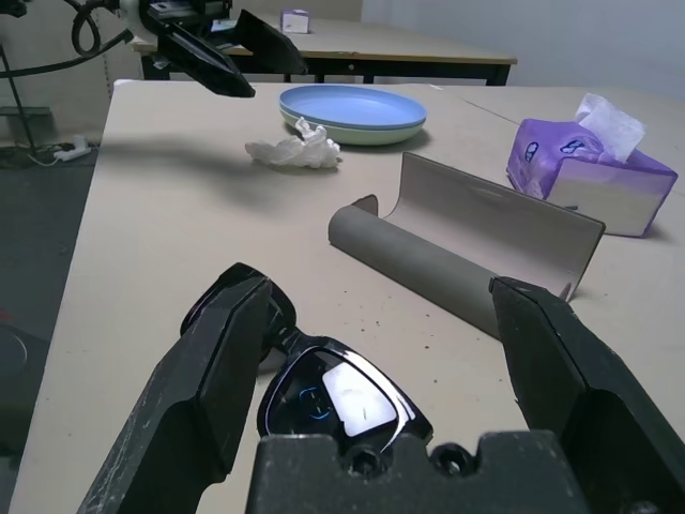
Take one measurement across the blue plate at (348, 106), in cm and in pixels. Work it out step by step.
True span ≈ 18.7 cm
Edges: (280, 100), (426, 114)
Span in the image = √((426 − 280)² + (114 − 100)²) = 147 px
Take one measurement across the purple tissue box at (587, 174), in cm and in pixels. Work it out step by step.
True span ≈ 14.1 cm
Edges: (515, 139), (658, 209)
Span in the image = √((658 − 515)² + (209 − 139)²) = 159 px
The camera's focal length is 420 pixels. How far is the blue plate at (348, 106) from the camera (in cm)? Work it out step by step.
Distance from the camera = focal length × true span ÷ span in the image = 420 × 18.7 ÷ 147 = 53.4 cm
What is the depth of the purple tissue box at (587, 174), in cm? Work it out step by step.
Distance from the camera = focal length × true span ÷ span in the image = 420 × 14.1 ÷ 159 = 37.2 cm
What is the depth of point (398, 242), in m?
0.271
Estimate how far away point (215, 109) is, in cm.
55.0
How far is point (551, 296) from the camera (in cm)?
10.4
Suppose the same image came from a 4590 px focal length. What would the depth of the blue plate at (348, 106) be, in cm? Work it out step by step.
Distance from the camera = focal length × true span ÷ span in the image = 4590 × 18.7 ÷ 147 = 583.9 cm
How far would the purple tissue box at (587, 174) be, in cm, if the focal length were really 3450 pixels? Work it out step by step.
Distance from the camera = focal length × true span ÷ span in the image = 3450 × 14.1 ÷ 159 = 305.9 cm
